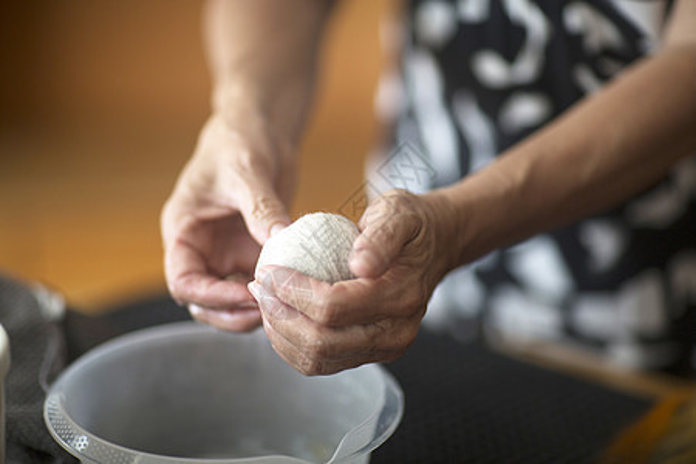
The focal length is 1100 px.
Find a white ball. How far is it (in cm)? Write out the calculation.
Pixel: (313, 246)
Endpoints: (262, 252), (354, 240)
Size in pixels = √((354 - 262)² + (252 - 240)²) = 93 px
True size ≈ 5.6 cm
Depth = focal length · true size / size in pixels = 1100 · 5.6 / 93 = 66.2 cm
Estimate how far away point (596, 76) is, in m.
0.95
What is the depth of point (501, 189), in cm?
74.9
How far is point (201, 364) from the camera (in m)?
0.78
